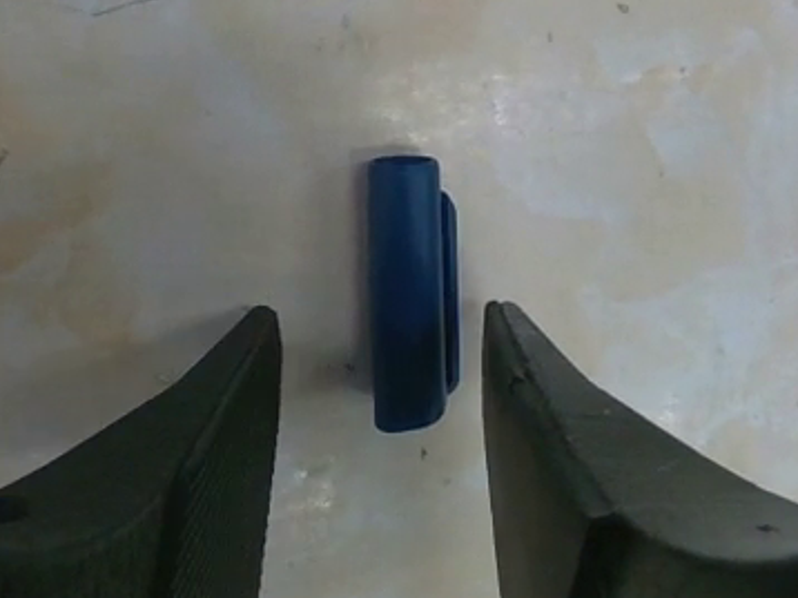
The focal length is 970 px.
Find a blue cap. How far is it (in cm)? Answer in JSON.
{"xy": [409, 282], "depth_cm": 14.8}
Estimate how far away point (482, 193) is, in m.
0.15
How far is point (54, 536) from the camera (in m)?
0.06
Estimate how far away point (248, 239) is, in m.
0.15
